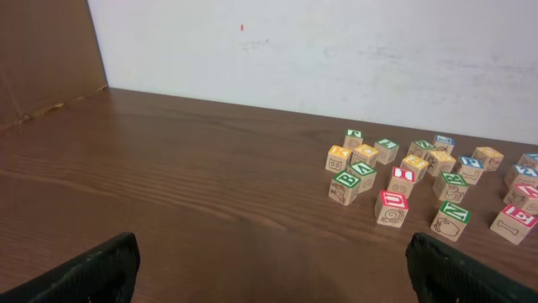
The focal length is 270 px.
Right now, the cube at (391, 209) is 27.2 cm from the gripper tips.
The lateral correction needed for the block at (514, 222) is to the right.
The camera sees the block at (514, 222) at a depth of 31.7 cm.
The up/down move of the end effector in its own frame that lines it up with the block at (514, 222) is 14.2 cm down.
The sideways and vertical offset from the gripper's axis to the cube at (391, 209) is 14.3 cm right and 13.2 cm down.
